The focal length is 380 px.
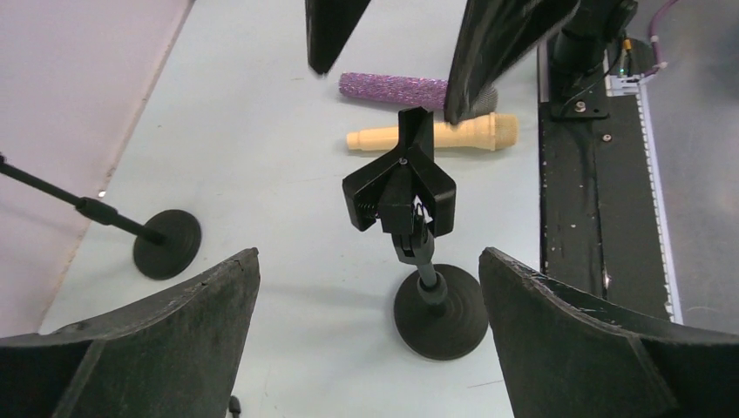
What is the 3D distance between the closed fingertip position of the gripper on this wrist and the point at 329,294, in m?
0.347

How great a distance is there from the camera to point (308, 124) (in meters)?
0.604

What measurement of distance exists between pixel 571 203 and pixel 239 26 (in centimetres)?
69.7

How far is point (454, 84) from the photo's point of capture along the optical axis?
0.533 feet

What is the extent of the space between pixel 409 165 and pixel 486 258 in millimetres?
59

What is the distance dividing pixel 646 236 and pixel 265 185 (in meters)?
0.502

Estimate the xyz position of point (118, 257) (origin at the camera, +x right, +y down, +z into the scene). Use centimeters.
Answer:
(-39.8, 7.5, 58.4)

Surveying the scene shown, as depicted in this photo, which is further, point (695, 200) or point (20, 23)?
point (20, 23)

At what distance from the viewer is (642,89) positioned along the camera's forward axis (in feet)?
1.619

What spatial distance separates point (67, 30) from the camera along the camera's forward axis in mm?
610

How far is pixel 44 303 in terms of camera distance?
0.583 metres

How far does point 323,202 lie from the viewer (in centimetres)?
53.9

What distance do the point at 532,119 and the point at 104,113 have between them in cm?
72.5

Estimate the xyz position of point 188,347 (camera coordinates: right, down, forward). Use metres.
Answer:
(-0.046, 0.034, 0.092)

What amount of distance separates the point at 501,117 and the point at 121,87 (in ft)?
2.252

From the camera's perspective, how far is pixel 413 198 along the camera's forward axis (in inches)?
6.61

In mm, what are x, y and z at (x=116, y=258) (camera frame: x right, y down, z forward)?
(-403, 76, 584)

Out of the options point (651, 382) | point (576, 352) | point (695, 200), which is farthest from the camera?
point (695, 200)

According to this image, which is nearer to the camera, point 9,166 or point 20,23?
point 9,166

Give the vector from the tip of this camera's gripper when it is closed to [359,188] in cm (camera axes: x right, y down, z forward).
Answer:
(-0.4, -2.8, 1.9)

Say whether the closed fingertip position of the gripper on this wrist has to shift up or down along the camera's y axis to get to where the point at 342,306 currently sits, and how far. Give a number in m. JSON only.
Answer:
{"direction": "down", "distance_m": 0.102}

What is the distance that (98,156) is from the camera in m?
0.666

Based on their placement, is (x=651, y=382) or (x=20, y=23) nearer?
(x=651, y=382)

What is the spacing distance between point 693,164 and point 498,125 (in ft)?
0.755

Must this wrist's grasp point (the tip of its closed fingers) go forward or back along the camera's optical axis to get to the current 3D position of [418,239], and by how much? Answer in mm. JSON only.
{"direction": "forward", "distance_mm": 41}

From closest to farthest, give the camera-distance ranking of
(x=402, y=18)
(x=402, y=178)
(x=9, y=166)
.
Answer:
(x=402, y=178) → (x=9, y=166) → (x=402, y=18)

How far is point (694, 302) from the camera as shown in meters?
0.384
